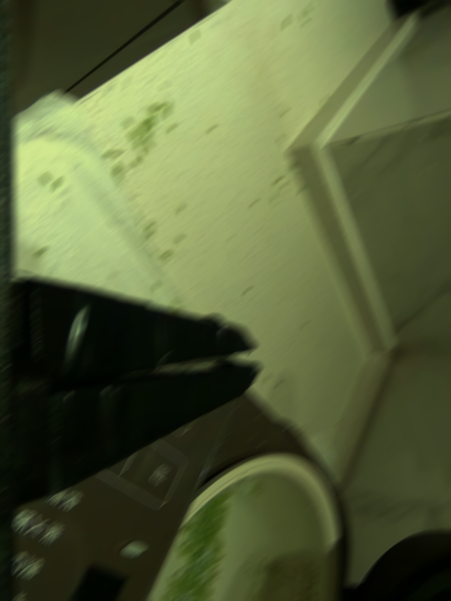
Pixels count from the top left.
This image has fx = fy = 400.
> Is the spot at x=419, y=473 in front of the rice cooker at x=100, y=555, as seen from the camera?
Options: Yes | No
No
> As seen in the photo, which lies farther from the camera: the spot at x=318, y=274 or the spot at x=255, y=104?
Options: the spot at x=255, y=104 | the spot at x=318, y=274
the spot at x=318, y=274
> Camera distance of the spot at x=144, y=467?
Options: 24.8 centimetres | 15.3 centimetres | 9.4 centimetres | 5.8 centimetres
15.3 centimetres
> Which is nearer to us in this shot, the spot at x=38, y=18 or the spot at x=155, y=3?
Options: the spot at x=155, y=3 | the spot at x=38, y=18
the spot at x=155, y=3
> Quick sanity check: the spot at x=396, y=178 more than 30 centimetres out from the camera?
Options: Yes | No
Yes
